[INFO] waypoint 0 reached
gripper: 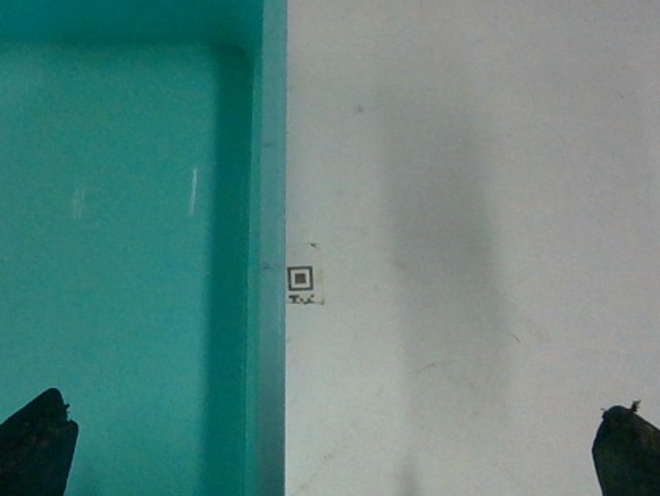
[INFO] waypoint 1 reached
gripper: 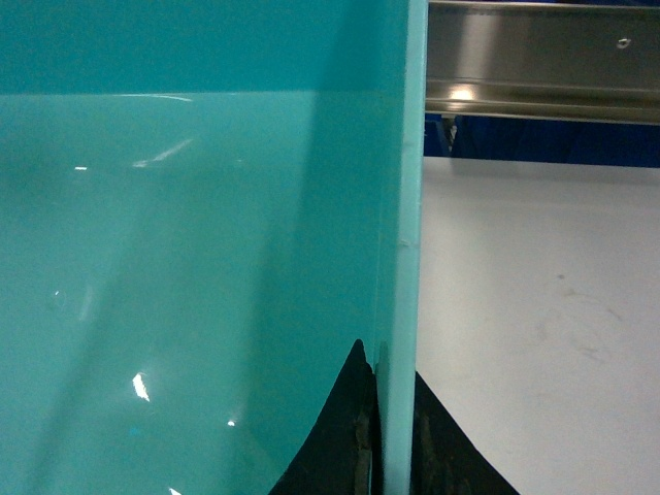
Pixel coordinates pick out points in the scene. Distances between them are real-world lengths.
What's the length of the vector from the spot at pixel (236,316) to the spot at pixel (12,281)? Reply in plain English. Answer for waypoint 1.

It's about 105 millimetres.

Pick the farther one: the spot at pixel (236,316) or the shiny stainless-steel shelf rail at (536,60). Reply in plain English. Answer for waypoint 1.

It's the shiny stainless-steel shelf rail at (536,60).

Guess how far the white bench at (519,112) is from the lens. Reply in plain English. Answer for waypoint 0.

Maybe 230 millimetres.

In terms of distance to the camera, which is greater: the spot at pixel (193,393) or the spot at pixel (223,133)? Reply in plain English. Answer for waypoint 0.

Looks like the spot at pixel (223,133).

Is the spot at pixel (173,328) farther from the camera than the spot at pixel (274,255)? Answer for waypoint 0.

Yep

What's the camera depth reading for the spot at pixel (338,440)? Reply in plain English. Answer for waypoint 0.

187 millimetres.

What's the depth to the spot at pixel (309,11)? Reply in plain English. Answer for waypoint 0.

Maybe 235 millimetres.

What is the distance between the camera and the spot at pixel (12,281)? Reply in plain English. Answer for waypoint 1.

Roughly 186 millimetres.

